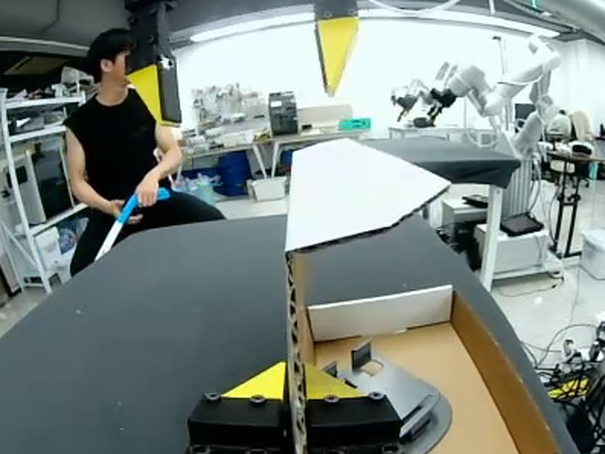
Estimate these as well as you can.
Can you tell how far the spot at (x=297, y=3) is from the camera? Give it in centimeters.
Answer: 375.2
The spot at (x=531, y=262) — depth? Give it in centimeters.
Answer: 150.2
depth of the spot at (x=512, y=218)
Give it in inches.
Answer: 63.2
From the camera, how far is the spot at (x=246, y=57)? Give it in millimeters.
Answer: 4337
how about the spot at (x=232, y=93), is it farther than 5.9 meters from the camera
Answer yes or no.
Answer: no
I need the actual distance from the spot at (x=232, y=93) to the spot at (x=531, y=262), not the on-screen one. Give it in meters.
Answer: 4.473
